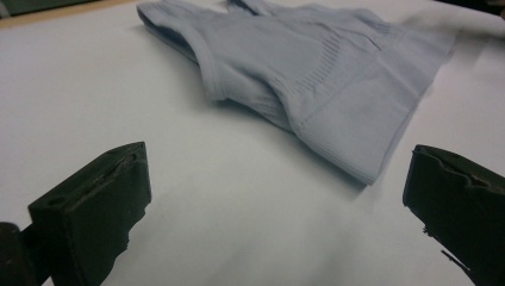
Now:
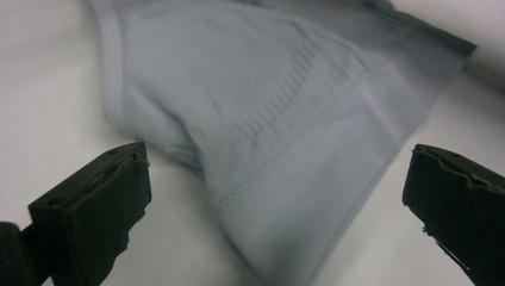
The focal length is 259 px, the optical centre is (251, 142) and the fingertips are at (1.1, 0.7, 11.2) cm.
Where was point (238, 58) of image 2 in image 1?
[286, 48]
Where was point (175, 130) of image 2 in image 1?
[258, 86]
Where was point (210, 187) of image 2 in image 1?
[292, 116]
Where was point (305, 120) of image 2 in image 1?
[345, 79]
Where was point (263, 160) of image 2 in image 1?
[324, 99]
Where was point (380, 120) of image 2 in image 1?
[399, 80]
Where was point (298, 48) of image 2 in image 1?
[327, 38]
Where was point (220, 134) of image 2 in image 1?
[290, 85]
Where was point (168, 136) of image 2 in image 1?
[252, 91]
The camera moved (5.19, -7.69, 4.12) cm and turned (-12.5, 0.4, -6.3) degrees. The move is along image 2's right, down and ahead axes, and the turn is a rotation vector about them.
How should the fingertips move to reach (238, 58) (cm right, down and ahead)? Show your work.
Same point in image 1: (286, 48)
Lens distortion: small
With the camera's turn undone = (286, 48) rotated by (12.5, -0.4, 6.3) degrees = (303, -17)
Parallax in y = -17 - 58 = -75 px
Pixels from centre = -17 - 142 = -159 px
Depth = (focal length * move down - pixels from centre * move ahead) / parallax = (259 * (-7.69) - (-159) * 4.12) / (-75) = (-1991.71 - (-655.08)) / (-75) = -1336.63 / (-75) = 17.8 cm
Right of the camera = (x - centre x) * depth / focal length = (238 - 251) * 17.8 / 259 = -0.9 cm
Down from the camera = (y - centre y) * depth / focal length = (58 - 142) * 17.8 / 259 = -5.8 cm
Offset = (right, down, depth) - fingertips = (-0.9, -5.8, 17.8) - (1.1, 0.7, 11.2) = (-2.0, -6.5, 6.6) cm
Between the fingers? no
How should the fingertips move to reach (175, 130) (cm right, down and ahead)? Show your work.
Same point in image 1: (258, 86)
Lens distortion: small
With the camera's turn undone = (258, 86) rotated by (12.5, -0.4, 6.3) degrees = (266, 24)
Parallax in y = 24 - 130 = -106 px
Pixels from centre = 24 - 142 = -118 px
Depth = (focal length * move down - pixels from centre * move ahead) / parallax = (259 * (-7.69) - (-118) * 4.12) / (-106) = (-1991.71 - (-486.16)) / (-106) = -1505.55 / (-106) = 14.2 cm
Right of the camera = (x - centre x) * depth / focal length = (175 - 251) * 14.2 / 259 = -4.2 cm
Down from the camera = (y - centre y) * depth / focal length = (130 - 142) * 14.2 / 259 = -0.7 cm
Offset = (right, down, depth) - fingertips = (-4.2, -0.7, 14.2) - (1.1, 0.7, 11.2) = (-5.3, -1.4, 3.0) cm
Between the fingers? no
